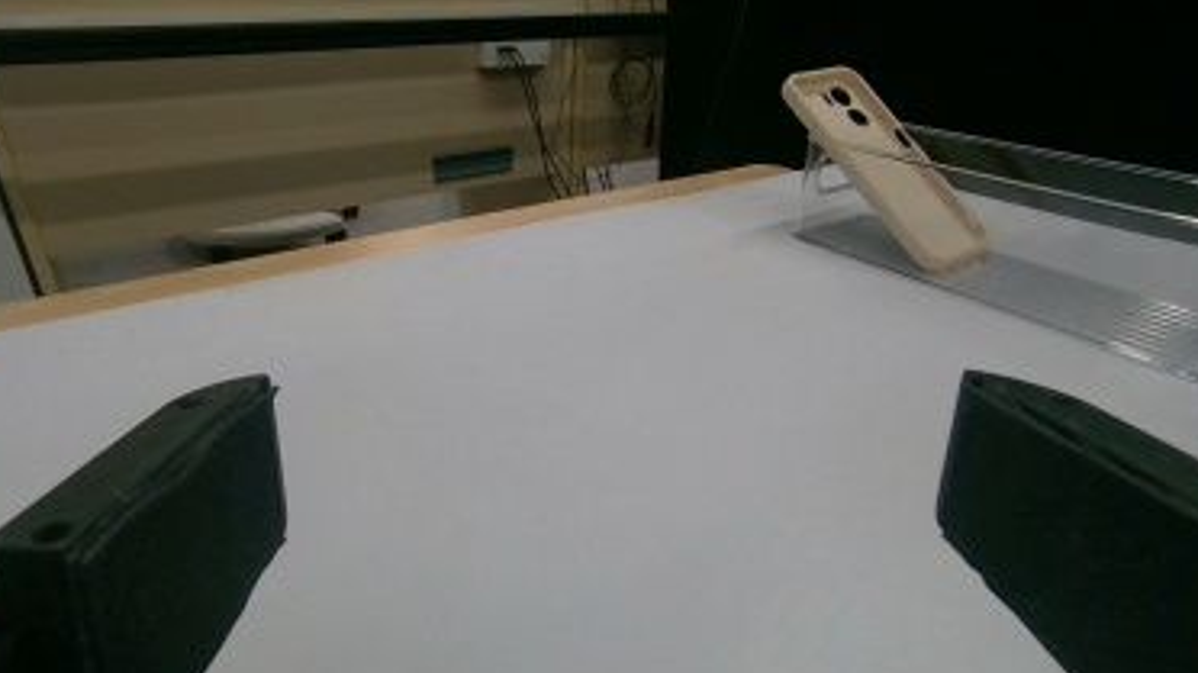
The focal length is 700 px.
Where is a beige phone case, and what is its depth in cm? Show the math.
Pixel: (884, 169)
Endpoints: (805, 71), (963, 262)
Apparent size = sqrt((963 - 805)**2 + (262 - 71)**2) = 248 px
Actual size ~ 17.3 cm
Depth = focal length * actual size / apparent size = 700 * 17.3 / 248 = 48.8 cm
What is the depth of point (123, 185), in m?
1.28
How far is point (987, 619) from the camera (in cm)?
20.8
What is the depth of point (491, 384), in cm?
32.5
